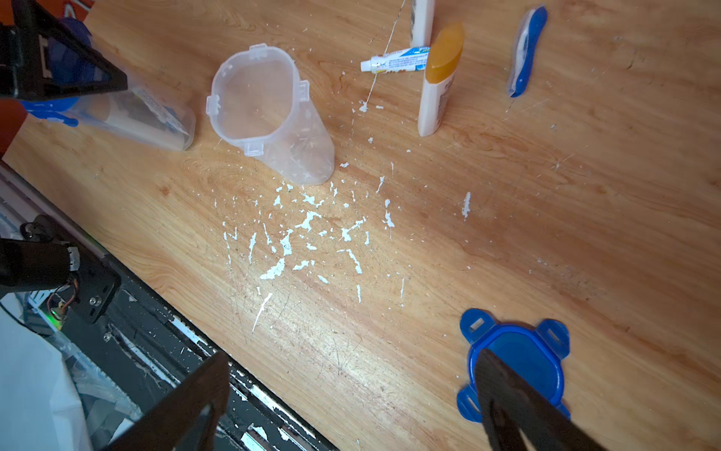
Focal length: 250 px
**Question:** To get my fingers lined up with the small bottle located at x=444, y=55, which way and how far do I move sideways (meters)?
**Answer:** 0.07 to the right

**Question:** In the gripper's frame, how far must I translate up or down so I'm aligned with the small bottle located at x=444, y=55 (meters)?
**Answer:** 0.11 up

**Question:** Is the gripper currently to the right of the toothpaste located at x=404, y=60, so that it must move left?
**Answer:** No

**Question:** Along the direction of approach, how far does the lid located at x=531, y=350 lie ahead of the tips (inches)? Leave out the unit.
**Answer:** 4

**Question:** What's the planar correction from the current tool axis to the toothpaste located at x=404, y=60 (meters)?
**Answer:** 0.06 to the right / 0.11 up

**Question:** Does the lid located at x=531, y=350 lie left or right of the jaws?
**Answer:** right

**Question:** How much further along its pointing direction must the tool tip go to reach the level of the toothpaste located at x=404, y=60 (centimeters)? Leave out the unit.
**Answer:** 30

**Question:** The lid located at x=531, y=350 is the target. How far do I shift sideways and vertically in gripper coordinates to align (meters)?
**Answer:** 0.18 to the right / 0.13 down

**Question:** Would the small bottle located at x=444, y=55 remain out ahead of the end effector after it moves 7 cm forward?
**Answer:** Yes

